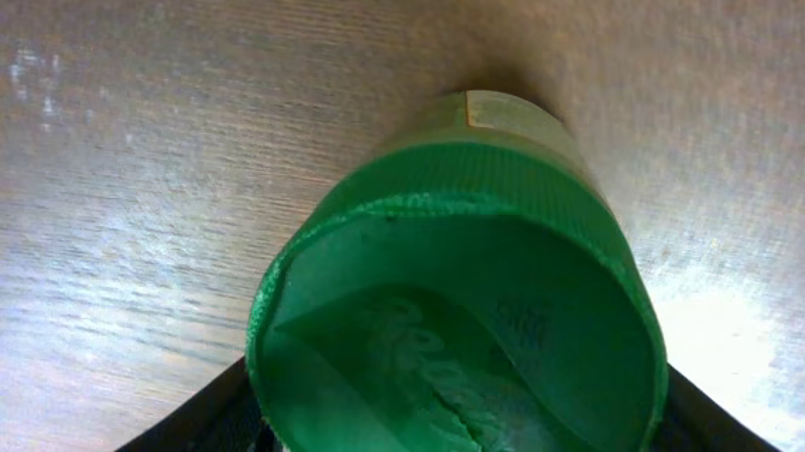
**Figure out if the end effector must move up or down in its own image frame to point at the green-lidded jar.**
up

